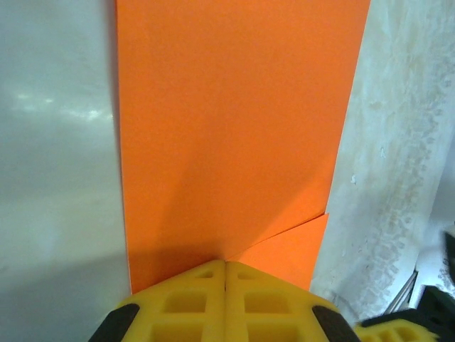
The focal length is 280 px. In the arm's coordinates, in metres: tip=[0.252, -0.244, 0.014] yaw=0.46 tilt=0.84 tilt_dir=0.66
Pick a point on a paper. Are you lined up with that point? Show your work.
Paper: at (227, 128)
Where the gripper would land if it went straight down: (218, 271)
Gap right in the image ≈ 0.003 m
Gap up in the image ≈ 0.049 m
Image right, in the arm's axes = (cos(yaw), sin(yaw)) = (cos(0.46), sin(0.46)) = (0.896, 0.444)
Image up, in the arm's axes = (-sin(yaw), cos(yaw)) = (-0.444, 0.896)
Move = gap right · image right + gap up · image up = 0.003 · (0.896, 0.444) + 0.049 · (-0.444, 0.896) = (-0.019, 0.045) m
New position = tip + move = (0.252, -0.244) + (-0.019, 0.045) = (0.233, -0.199) m
Length of the move = √((-0.019)² + 0.045²) = 0.049 m
Lined up (within 0.02 m)? 0.049 ≥ 0.02, so no
